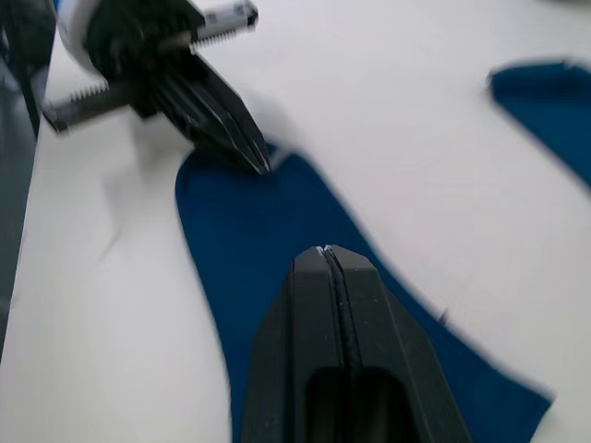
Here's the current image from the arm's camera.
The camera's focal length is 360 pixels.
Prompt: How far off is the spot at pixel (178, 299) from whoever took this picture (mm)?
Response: Roughly 151 millimetres.

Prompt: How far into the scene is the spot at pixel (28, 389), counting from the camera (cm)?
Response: Estimated at 12.8 centimetres.

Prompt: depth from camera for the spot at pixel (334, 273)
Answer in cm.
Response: 7.5 centimetres.

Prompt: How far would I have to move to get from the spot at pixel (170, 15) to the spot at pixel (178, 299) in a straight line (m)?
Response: I'd say 0.125 metres.

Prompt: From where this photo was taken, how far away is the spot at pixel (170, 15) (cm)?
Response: Approximately 15.8 centimetres.

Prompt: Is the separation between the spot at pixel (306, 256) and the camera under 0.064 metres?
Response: No.

